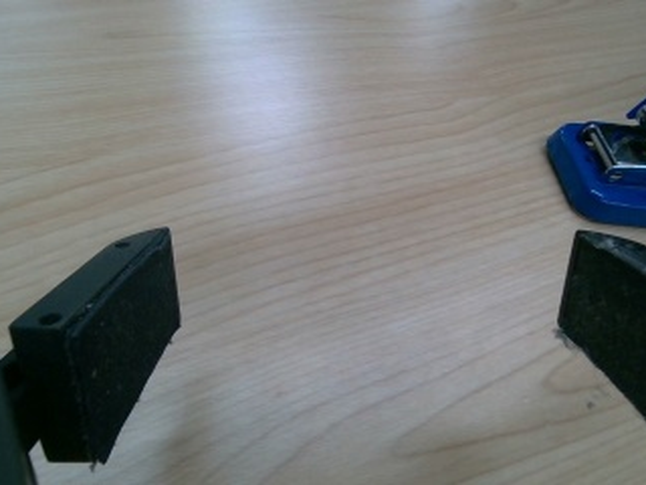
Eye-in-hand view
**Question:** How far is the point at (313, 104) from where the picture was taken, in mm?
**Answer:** About 200 mm from the camera.

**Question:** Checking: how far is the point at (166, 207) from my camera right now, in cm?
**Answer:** Roughly 15.3 cm from the viewpoint.

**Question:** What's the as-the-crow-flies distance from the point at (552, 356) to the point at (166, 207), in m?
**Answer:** It comes to 0.134 m.

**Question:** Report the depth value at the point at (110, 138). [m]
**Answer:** That's 0.173 m.

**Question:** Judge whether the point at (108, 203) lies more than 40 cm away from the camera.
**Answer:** no

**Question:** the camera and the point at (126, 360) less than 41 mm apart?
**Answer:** no

